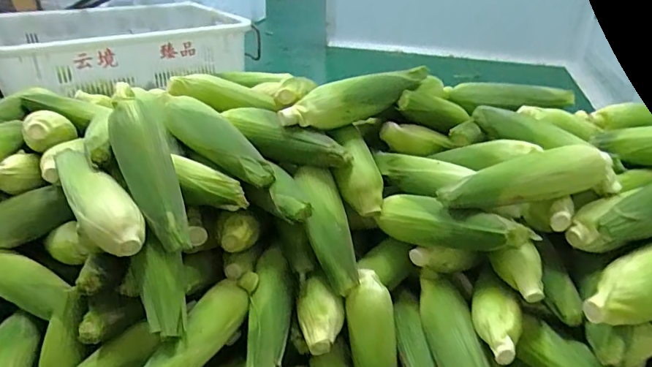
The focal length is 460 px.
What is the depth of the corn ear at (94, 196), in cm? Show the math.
Edge pixels: (54, 158), (142, 246)
Actual span ≈ 16.1 cm
Apparent span = sqrt((142 - 54)^2 + (246 - 158)^2) = 124 px
Depth = focal length * actual span / apparent span = 460 * 16.1 / 124 = 59.7 cm
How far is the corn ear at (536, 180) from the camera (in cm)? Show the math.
Edge pixels: (436, 198), (612, 161)
Actual span ≈ 23.3 cm
Apparent span = sqrt((612 - 436)^2 + (198 - 161)^2) = 180 px
Depth = focal length * actual span / apparent span = 460 * 23.3 / 180 = 59.5 cm
